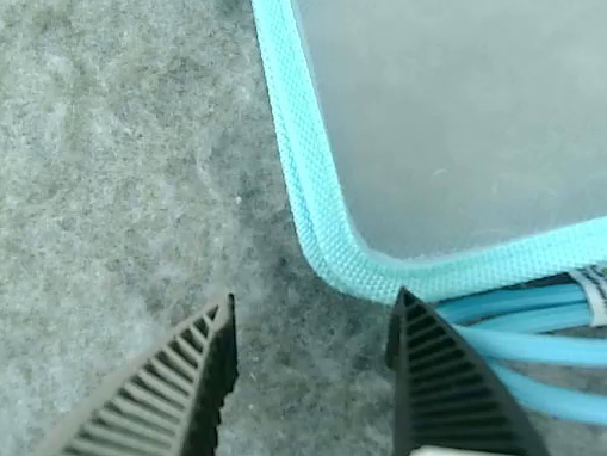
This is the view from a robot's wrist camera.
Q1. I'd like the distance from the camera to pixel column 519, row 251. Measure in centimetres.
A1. 13.8

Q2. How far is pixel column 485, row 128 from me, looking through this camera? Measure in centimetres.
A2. 15.3

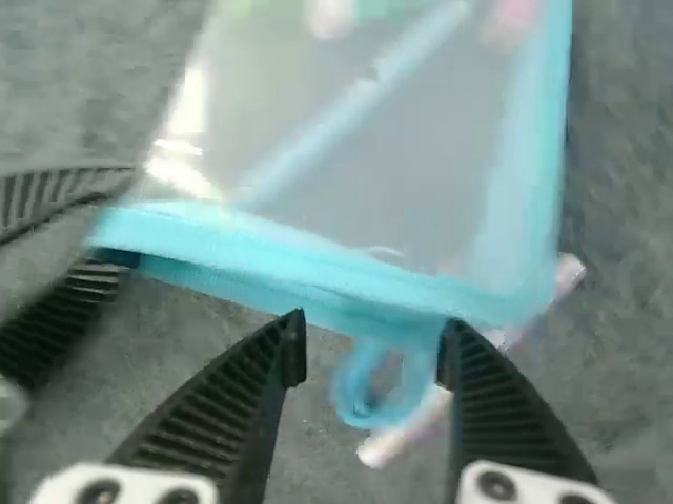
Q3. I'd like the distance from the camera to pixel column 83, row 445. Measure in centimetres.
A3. 24.4

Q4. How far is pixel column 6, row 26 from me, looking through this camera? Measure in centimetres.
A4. 22.7

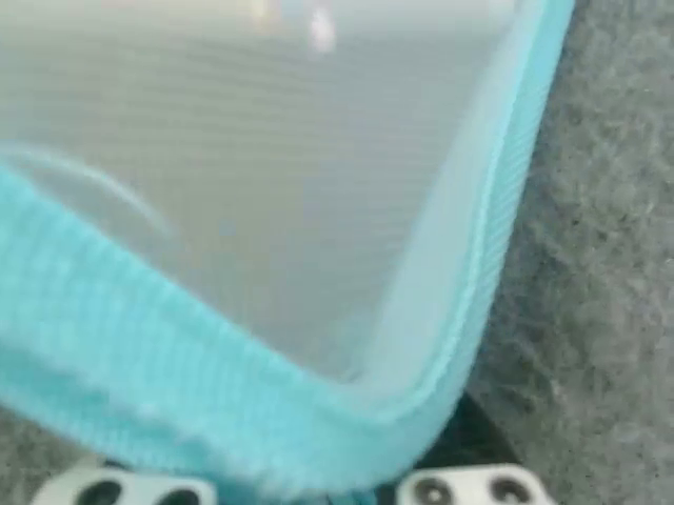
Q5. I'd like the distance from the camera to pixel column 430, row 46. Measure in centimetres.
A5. 16.8

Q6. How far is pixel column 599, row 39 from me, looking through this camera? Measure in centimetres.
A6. 17.8

